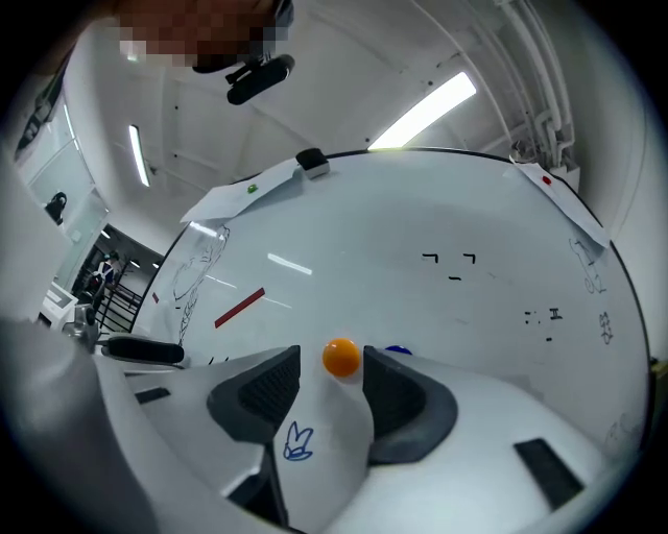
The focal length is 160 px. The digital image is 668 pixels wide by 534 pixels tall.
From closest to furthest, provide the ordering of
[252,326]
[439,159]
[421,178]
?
[252,326]
[421,178]
[439,159]

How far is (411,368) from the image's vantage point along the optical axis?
6.7 centimetres

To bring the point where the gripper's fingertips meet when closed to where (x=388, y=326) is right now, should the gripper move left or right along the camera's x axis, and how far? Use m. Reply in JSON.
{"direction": "right", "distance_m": 0.054}

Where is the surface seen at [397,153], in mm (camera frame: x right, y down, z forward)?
(145, -262, 299)

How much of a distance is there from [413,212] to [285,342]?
0.215m

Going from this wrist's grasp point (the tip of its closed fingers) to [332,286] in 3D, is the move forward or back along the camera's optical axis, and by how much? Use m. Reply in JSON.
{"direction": "forward", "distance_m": 0.052}

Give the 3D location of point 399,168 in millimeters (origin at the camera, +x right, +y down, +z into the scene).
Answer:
(126, -192, 260)

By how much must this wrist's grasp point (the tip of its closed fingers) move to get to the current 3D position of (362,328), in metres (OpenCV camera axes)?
(0.032, -0.002, 0.023)

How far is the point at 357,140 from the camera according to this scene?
68.31 inches

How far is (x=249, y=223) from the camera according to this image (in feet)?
0.878

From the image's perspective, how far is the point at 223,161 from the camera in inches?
82.25

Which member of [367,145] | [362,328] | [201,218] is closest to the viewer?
[362,328]

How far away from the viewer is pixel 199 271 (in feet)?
0.765

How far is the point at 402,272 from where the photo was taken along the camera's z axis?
149 millimetres

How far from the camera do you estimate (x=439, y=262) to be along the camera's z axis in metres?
0.144

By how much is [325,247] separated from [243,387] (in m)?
0.160

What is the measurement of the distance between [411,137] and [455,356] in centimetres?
160.7

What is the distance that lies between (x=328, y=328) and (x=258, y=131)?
2.803m

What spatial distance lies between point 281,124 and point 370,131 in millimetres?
1192

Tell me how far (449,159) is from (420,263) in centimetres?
30.1

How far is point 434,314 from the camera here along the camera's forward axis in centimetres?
12.0

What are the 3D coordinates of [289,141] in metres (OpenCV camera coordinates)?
(-0.620, -1.813, 1.845)

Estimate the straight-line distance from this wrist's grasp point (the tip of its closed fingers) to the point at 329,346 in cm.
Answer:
1.5

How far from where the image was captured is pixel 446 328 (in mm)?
111

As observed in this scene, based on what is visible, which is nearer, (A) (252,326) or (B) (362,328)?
(B) (362,328)

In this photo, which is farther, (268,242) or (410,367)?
(268,242)

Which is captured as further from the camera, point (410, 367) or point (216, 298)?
point (216, 298)
